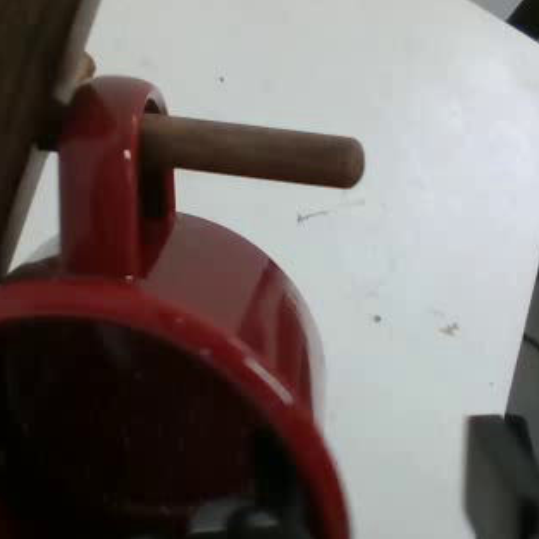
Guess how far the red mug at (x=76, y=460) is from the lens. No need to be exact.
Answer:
~25 centimeters
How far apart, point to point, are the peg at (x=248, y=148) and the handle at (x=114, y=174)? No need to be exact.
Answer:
~3 centimeters
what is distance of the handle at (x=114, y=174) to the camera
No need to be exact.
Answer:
~18 centimeters
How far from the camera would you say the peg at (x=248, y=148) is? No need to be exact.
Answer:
~19 centimeters
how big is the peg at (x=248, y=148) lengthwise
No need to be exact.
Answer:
~4 centimeters
